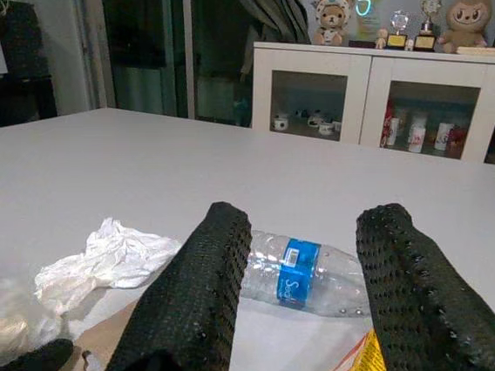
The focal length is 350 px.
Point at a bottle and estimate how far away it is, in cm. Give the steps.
Location: (308, 276)
Opposite edges: (302, 309), (317, 244)
Span in the image = √((317 - 302)² + (309 - 244)²) = 67 px
Physical span ≈ 5.0 cm
Depth = focal length · physical span / span in the image = 350 · 5.0 / 67 = 26.1 cm
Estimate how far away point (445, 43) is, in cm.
112.4
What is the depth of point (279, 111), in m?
1.13
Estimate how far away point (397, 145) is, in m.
1.07
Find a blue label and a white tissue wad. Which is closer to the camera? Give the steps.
Blue label: pixel (301, 253), depth ≈ 26.9 cm
White tissue wad: pixel (120, 256), depth ≈ 29.8 cm
Compare the depths: 26.9 < 29.8
Closer to the camera: blue label
